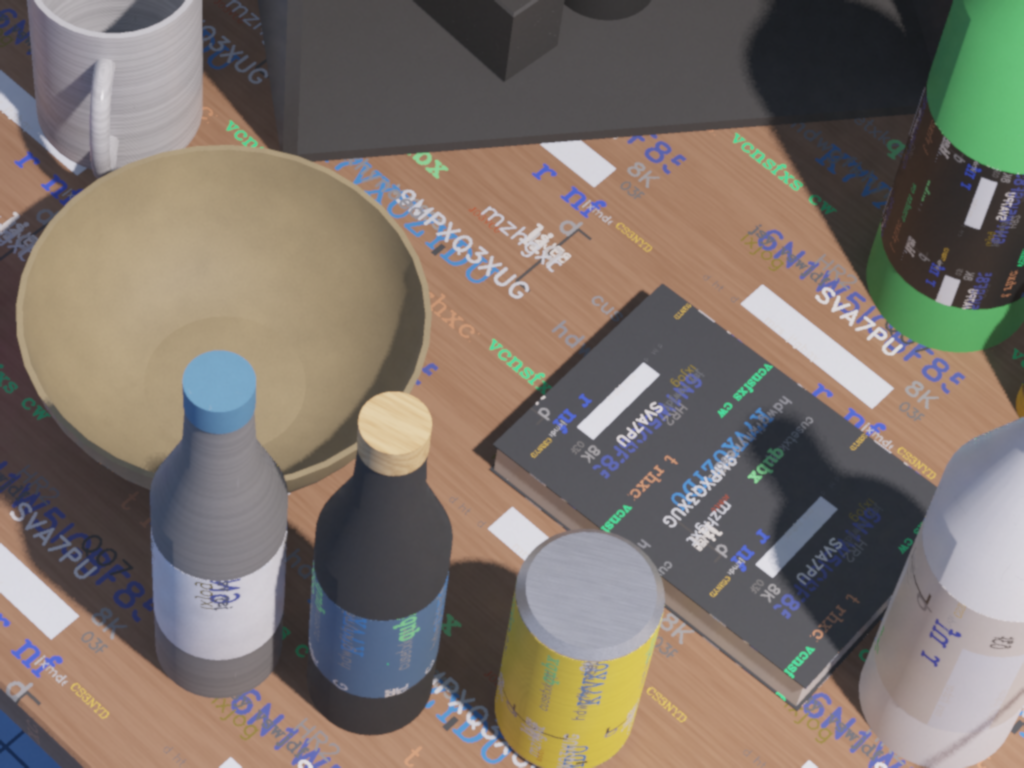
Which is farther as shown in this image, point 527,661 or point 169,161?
point 169,161

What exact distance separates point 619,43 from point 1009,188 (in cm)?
28.5

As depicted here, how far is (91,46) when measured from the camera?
1.439m

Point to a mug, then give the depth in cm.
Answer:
(116, 77), 145.9 cm

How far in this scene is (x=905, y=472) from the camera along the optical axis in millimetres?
1439

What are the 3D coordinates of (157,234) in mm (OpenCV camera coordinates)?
(-179, -75, 1471)

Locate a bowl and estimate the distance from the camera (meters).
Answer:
(223,284), 1.484 meters

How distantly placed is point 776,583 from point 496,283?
0.229 metres

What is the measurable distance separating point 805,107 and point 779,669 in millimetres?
350

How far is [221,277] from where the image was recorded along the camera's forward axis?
1483 millimetres

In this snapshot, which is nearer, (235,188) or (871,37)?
(235,188)

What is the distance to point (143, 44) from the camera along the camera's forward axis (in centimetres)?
144.2

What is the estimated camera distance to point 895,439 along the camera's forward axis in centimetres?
147.9

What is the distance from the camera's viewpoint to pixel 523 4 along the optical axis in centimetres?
152.7

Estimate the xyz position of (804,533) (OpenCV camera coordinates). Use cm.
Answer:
(14.2, 7.3, 141.5)

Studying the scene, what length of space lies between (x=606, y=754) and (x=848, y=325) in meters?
0.289

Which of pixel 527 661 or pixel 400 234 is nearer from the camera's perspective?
pixel 527 661

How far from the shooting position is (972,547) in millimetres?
1227

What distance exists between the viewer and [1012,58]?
1.318 m
